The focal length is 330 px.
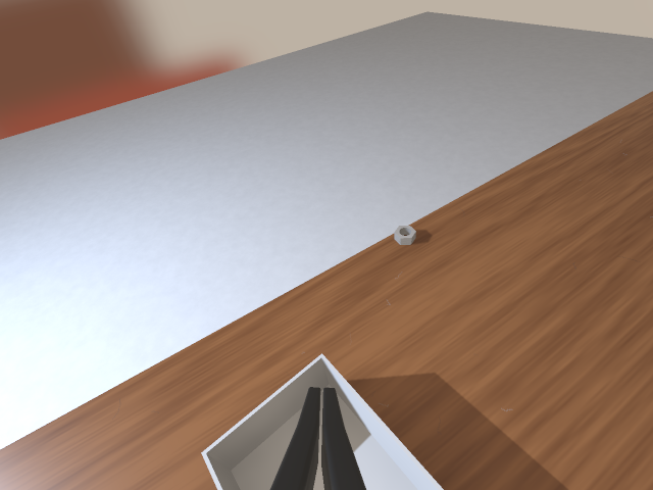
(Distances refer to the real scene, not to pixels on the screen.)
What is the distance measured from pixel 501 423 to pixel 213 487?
0.192 m

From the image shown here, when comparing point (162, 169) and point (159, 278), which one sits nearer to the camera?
point (159, 278)

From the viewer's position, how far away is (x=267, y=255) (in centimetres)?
165.9

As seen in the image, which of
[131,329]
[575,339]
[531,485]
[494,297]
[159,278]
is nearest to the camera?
[531,485]

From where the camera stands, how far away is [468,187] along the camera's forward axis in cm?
185.5

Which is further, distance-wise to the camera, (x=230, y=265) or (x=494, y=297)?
(x=230, y=265)

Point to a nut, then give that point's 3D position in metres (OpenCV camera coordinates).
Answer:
(405, 232), at (0.085, -0.014, 0.348)

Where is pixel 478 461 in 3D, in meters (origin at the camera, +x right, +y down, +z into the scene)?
(0.094, 0.134, 0.201)

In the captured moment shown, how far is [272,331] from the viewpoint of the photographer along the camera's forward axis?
0.285 meters

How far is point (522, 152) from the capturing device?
2035 millimetres

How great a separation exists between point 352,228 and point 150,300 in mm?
1051

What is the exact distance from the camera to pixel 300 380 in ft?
0.692

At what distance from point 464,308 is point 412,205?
1587mm

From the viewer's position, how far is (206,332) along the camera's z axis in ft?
4.512

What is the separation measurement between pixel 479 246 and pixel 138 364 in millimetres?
1419

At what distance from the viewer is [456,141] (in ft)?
7.309

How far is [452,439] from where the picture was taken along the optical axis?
8.32 inches

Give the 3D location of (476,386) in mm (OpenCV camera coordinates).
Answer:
(108, 101, 233)
